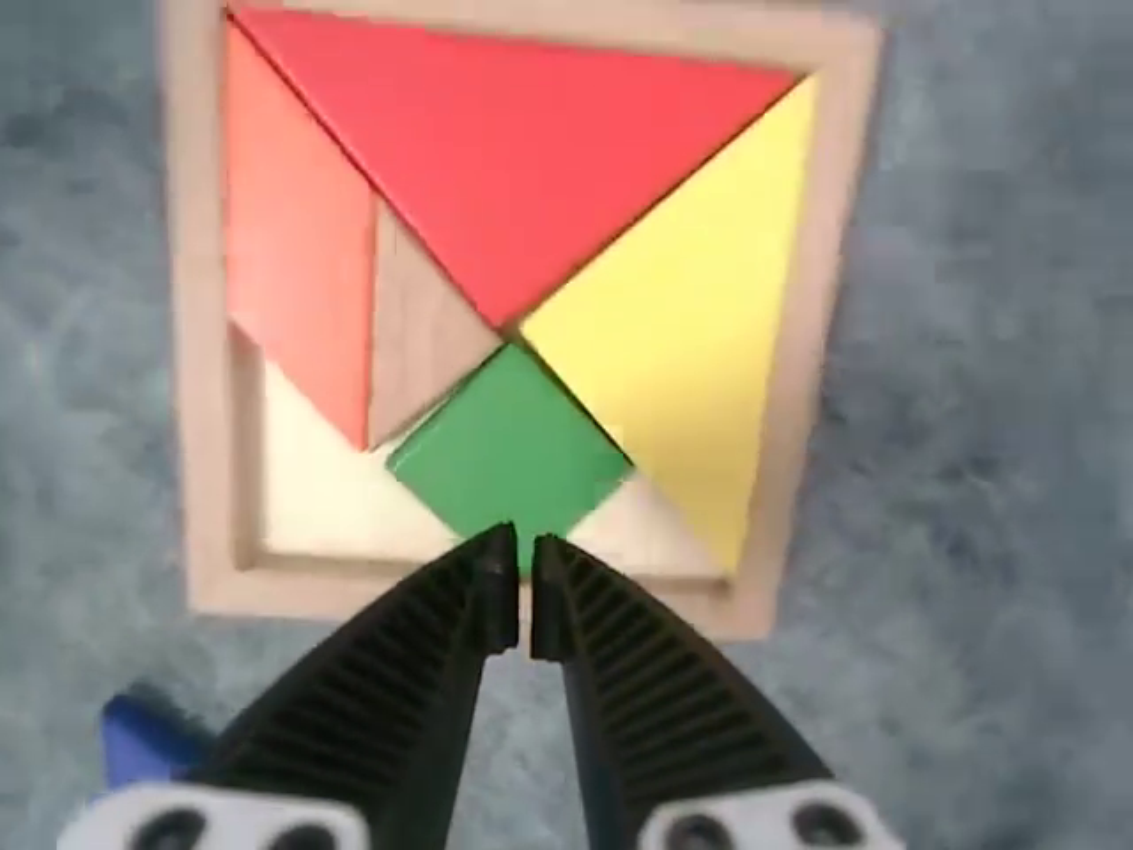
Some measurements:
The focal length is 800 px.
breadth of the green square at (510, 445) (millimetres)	36
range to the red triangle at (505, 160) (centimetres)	14.0
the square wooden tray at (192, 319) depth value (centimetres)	14.6
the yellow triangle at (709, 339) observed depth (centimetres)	15.2
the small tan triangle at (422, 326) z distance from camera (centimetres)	14.8
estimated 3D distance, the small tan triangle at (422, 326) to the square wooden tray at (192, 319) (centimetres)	4.2
